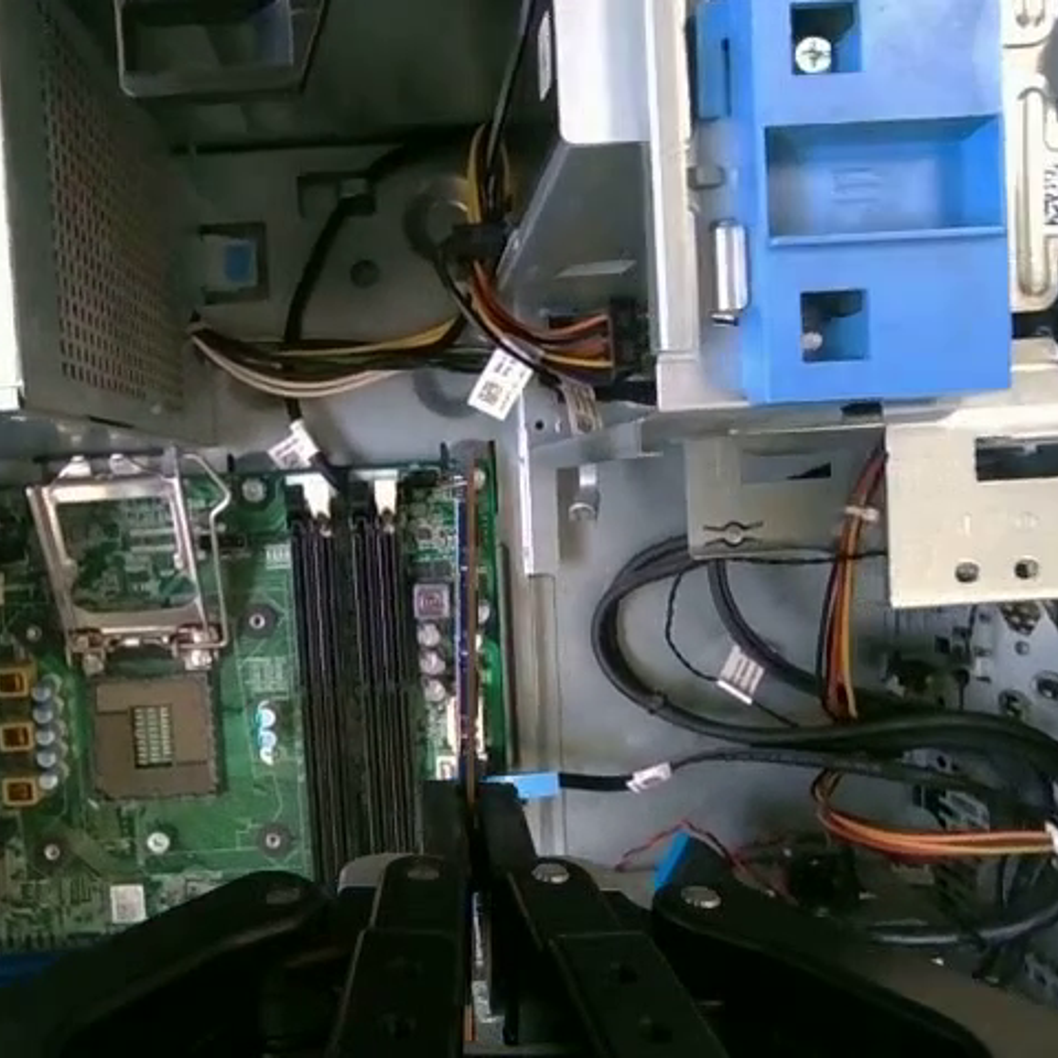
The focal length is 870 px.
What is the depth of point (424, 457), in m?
0.296
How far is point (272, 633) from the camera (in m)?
0.289
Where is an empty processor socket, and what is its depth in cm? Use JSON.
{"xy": [155, 739], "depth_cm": 29.0}
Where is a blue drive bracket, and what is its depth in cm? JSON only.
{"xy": [849, 199], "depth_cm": 13.5}
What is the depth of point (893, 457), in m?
0.143
